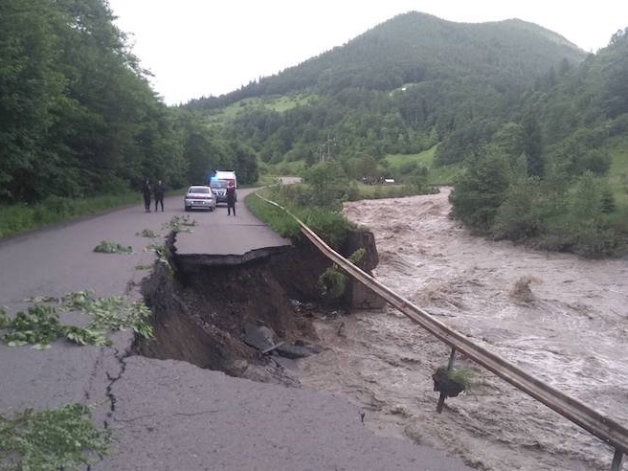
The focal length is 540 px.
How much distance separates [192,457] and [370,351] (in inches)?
286

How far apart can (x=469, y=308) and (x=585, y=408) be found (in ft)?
36.7

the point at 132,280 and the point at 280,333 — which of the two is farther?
the point at 280,333

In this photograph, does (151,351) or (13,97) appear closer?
(151,351)

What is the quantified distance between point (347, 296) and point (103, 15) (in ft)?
93.1

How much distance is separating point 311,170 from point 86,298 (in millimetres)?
17455

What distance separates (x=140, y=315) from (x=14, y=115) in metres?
12.8

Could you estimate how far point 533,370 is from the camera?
10594mm

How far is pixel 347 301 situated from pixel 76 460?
399 inches

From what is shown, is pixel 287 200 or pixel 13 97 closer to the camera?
pixel 13 97

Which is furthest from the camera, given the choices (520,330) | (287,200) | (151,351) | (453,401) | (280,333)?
(287,200)

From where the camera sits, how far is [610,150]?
4846cm

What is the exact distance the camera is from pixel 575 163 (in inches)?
1647

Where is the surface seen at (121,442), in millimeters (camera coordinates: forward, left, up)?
(3792, 1359, -1461)

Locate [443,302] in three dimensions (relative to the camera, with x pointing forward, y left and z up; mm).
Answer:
(16286, -3953, -2028)

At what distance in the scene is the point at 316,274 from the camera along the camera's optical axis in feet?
45.6

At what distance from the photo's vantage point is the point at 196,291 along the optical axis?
10.8 meters

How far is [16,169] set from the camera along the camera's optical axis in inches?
791

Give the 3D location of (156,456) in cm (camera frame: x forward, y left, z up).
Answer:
(367, 107, -151)

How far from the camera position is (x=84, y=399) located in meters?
4.44

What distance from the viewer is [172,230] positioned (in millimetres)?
16705

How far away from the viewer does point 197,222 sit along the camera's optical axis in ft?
68.0

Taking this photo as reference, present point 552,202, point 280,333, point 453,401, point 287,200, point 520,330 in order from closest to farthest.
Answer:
point 453,401 → point 280,333 → point 520,330 → point 287,200 → point 552,202
